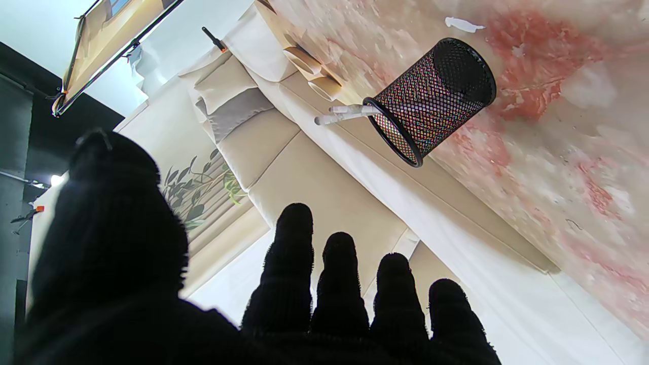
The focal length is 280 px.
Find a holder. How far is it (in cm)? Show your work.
Pixel: (431, 99)
Edge pixels: (407, 69), (458, 127)
Span in the image = sqrt((458 - 407)^2 + (127 - 69)^2) = 77 px
True span ≈ 7.8 cm
Distance = focal length * true span / span in the image = 280 * 7.8 / 77 = 28.4 cm
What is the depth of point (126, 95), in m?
3.239
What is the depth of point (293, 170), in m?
0.691
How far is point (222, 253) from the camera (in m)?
0.646
